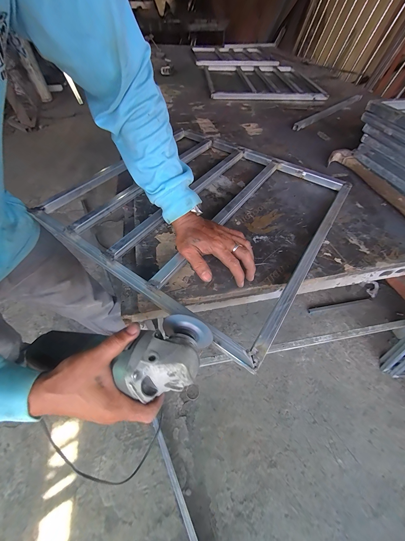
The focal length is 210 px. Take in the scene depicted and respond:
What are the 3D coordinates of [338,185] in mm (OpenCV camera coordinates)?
(349, -217, 549)

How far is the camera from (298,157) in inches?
26.43

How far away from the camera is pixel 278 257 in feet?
1.40

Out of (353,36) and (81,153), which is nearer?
(353,36)

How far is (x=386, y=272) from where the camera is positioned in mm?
450

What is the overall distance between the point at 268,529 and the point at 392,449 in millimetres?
547

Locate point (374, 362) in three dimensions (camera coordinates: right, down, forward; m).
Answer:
(0.809, 0.435, 1.007)

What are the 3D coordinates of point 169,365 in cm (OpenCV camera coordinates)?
(-3.7, 10.8, 24.3)

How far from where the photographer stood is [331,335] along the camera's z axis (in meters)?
0.85

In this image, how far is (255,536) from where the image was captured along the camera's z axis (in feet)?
2.24

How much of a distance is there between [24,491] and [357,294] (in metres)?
1.70

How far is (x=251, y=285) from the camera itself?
0.39 m

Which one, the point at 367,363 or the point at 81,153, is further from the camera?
the point at 81,153

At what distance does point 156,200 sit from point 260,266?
22.9 centimetres

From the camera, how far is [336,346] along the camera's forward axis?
1.06 m

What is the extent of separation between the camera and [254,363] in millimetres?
292

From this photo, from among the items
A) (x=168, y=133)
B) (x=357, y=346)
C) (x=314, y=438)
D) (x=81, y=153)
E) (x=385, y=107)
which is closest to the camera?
(x=168, y=133)

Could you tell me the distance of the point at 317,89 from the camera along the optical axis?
3.349 feet

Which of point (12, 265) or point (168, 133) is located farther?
point (12, 265)

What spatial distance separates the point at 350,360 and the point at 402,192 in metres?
0.82

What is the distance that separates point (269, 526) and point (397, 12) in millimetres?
2521

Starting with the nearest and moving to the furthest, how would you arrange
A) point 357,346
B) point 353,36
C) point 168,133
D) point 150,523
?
point 168,133 → point 150,523 → point 357,346 → point 353,36

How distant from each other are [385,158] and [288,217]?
0.32m
